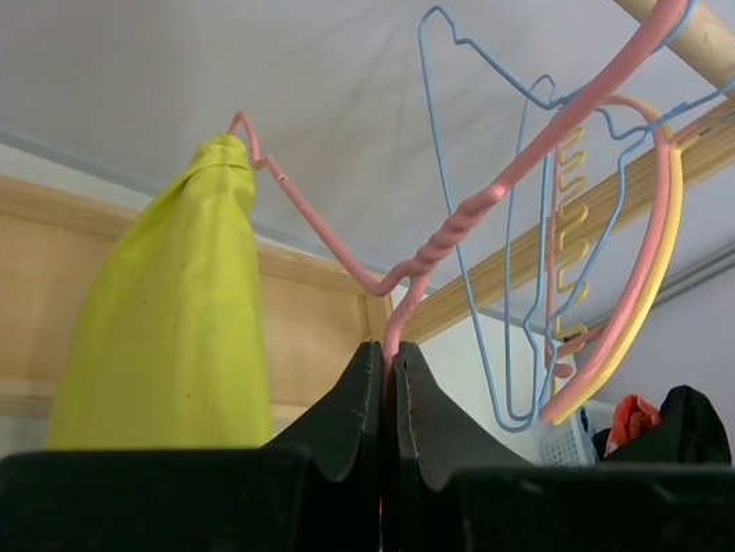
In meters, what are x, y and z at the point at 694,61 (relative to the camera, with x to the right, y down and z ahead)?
(0.213, -0.140, 0.343)

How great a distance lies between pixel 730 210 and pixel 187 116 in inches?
32.93

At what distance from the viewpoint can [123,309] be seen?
0.892 ft

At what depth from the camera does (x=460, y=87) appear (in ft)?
2.118

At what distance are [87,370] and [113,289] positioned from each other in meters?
0.043

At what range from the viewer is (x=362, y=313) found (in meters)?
0.829

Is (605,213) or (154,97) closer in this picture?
(605,213)

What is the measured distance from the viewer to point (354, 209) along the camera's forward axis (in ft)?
2.668

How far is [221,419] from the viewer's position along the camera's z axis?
0.717 ft

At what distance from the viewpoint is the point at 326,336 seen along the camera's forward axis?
0.766 metres

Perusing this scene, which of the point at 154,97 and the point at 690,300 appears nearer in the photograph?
the point at 154,97

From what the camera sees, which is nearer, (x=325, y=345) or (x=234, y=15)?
(x=234, y=15)

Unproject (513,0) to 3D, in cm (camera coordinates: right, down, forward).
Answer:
(15.2, -28.7, 55.9)

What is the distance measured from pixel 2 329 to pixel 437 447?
23.45 inches

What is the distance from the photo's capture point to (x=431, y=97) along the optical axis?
0.654m

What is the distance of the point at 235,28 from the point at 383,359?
0.549m

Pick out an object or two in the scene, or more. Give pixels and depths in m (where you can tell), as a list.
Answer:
- trousers (172, 325): 0.242 m
- hanger (489, 201)

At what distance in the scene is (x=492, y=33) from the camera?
589mm
